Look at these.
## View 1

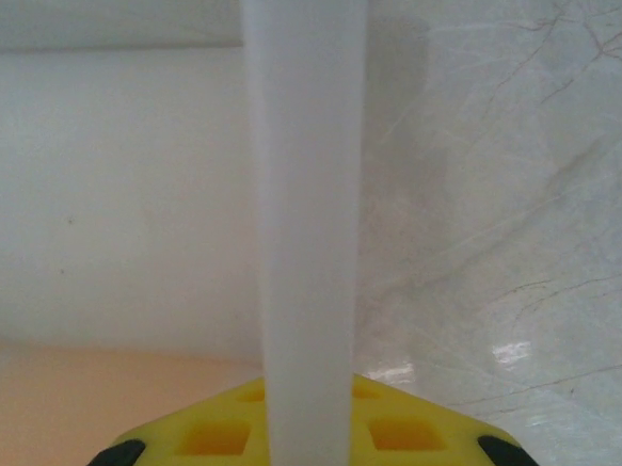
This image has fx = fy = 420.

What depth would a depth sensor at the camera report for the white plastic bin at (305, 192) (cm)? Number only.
4.2
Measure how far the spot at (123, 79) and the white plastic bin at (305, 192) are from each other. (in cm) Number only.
9.8
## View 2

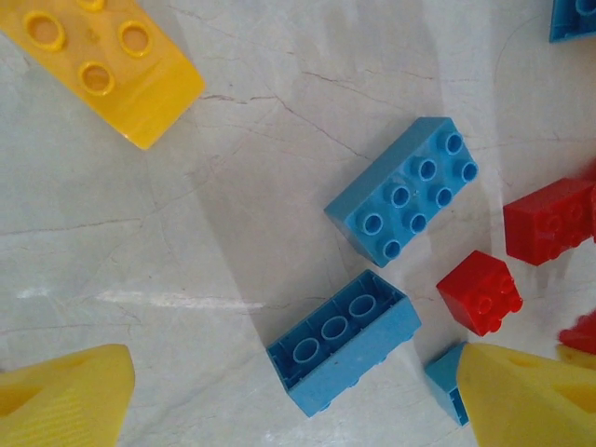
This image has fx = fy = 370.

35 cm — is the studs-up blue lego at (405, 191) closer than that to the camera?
yes
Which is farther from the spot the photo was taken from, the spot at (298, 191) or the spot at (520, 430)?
spot at (298, 191)
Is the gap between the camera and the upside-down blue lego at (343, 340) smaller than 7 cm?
no
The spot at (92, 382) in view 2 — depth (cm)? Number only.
7.6
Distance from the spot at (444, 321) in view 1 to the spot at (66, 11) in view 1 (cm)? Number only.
14.0
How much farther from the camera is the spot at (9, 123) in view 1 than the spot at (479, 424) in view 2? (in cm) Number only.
4.0
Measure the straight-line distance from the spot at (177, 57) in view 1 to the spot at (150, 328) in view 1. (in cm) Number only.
9.0
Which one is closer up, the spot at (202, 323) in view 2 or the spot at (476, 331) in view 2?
spot at (202, 323) in view 2
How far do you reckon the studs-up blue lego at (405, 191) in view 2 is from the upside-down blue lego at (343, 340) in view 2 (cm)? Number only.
6.9
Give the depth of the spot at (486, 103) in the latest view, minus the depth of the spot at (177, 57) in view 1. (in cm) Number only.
6.8
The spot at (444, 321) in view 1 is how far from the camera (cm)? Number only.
13.1
